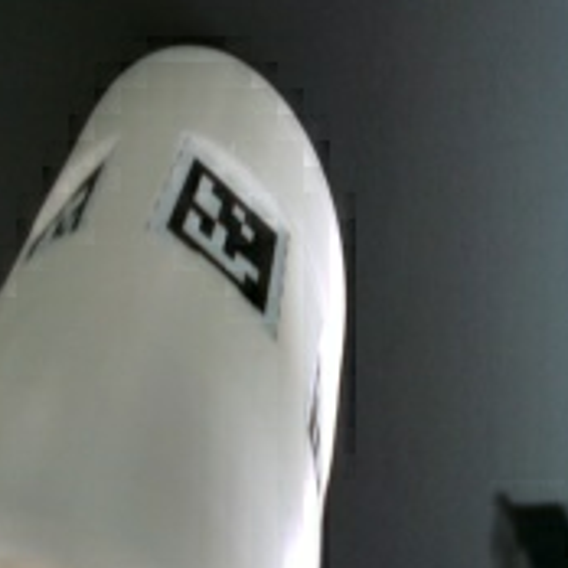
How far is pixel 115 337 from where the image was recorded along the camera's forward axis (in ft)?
0.252

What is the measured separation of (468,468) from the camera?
16.9cm

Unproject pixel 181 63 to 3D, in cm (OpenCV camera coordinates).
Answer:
(-2.7, -3.2, 13.5)

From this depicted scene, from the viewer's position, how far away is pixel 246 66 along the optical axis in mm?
142

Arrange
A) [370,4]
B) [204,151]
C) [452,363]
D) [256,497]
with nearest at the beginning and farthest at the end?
[256,497] < [204,151] < [370,4] < [452,363]

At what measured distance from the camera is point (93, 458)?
0.215 ft

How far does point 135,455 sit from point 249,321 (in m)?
0.029

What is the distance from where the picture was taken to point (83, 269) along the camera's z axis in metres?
0.085

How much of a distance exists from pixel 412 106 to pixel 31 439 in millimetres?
113

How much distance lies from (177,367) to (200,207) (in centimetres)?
2.7

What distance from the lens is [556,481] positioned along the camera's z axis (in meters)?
0.168

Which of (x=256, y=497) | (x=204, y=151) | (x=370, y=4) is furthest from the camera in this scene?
(x=370, y=4)

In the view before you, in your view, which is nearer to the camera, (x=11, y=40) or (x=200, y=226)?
(x=200, y=226)

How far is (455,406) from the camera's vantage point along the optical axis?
0.541ft

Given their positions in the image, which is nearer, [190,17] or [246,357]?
[246,357]

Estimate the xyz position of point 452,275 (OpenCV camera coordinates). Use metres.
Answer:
(0.052, -0.001, 0.156)

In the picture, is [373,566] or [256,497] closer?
[256,497]

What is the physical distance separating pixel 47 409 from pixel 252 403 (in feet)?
0.099

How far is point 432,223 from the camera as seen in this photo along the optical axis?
153 mm

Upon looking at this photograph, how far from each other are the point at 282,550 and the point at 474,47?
0.102 m

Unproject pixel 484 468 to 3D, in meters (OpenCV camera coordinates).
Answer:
(0.066, 0.034, 0.169)

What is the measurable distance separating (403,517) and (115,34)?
0.124m

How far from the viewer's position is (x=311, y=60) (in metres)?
0.145
